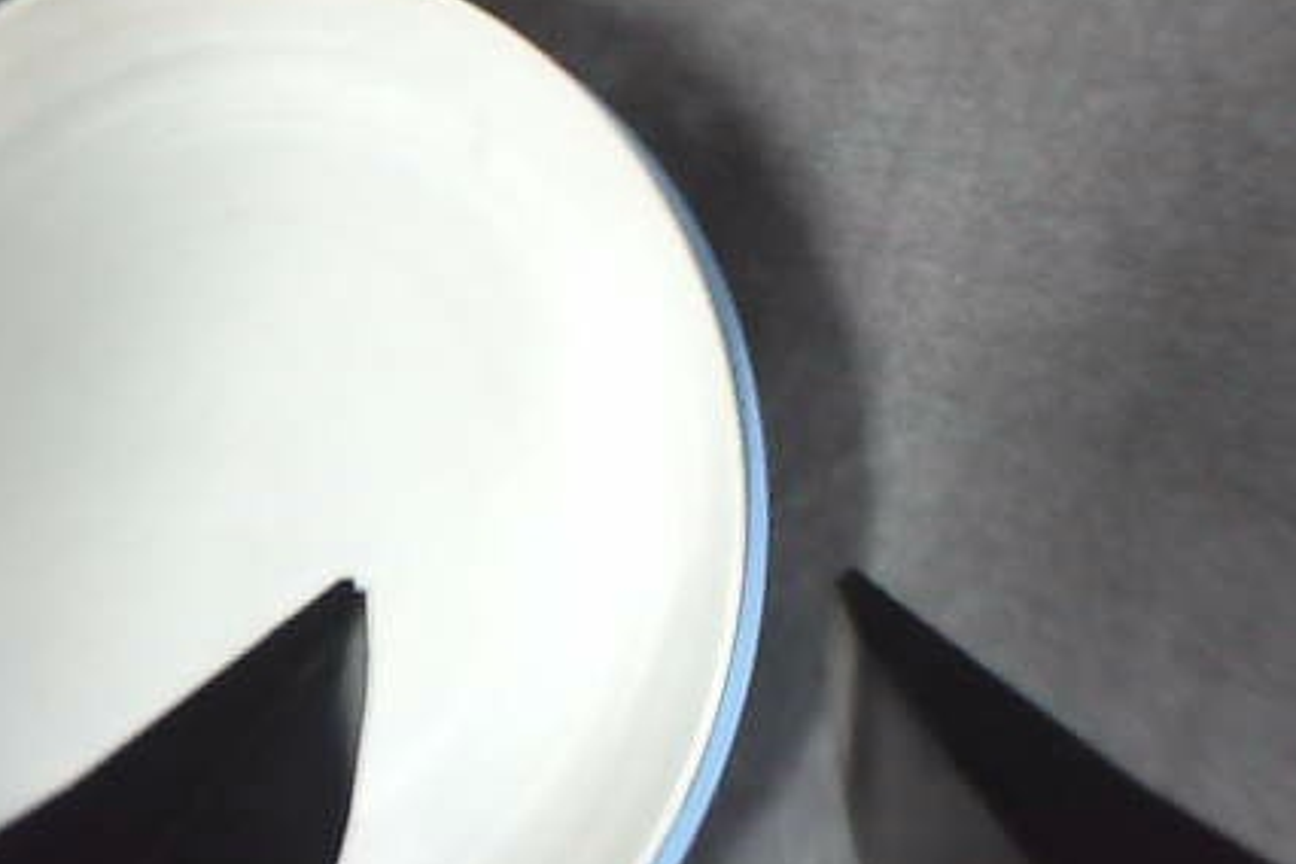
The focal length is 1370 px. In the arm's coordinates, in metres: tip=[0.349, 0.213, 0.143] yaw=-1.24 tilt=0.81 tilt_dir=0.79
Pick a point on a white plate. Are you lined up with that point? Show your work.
White plate: at (217, 485)
Where the gripper would land if lowered vertically: (880, 691)
Offset right in the image: about -0.120 m
Offset up in the image: about 0.039 m
Image right, in the arm's axes = (cos(yaw), sin(yaw)) = (cos(-1.24), sin(-1.24)) = (0.325, -0.946)
Image up, in the arm's axes = (-sin(yaw), cos(yaw)) = (0.946, 0.325)
Move = offset right * image right + offset up * image up = -0.120 * (0.325, -0.946) + 0.039 * (0.946, 0.325) = (-0.002, 0.126) m
Target = tip + move = (0.349, 0.213) + (-0.002, 0.126) = (0.347, 0.339) m
Length of the move = sqrt((-0.002)^2 + 0.126^2) = 0.126 m
Lined up (within 0.02 m)? 0.126 >= 0.02, so no
